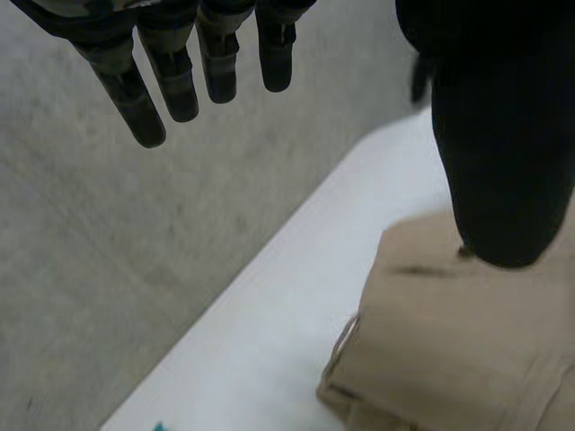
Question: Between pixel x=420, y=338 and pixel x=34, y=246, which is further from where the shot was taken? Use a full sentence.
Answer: Between pixel x=34, y=246 and pixel x=420, y=338, the greater distance from the camera belongs to pixel x=34, y=246.

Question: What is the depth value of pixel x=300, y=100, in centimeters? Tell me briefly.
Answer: The picture puts pixel x=300, y=100 at a depth of 82 cm.

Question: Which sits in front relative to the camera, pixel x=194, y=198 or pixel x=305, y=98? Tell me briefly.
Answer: Depth-wise, of pixel x=194, y=198 and pixel x=305, y=98, the nearer is pixel x=194, y=198.

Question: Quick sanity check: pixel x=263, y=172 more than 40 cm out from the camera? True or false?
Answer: true

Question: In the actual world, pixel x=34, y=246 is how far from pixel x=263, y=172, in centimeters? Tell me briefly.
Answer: Going straight from pixel x=34, y=246 to pixel x=263, y=172 covers 42 cm.

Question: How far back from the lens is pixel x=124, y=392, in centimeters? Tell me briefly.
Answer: In camera coordinates, pixel x=124, y=392 has a depth of 55 cm.

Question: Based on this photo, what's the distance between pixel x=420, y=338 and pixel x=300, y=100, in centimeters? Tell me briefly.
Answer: The straight-line distance between pixel x=420, y=338 and pixel x=300, y=100 is 66 cm.

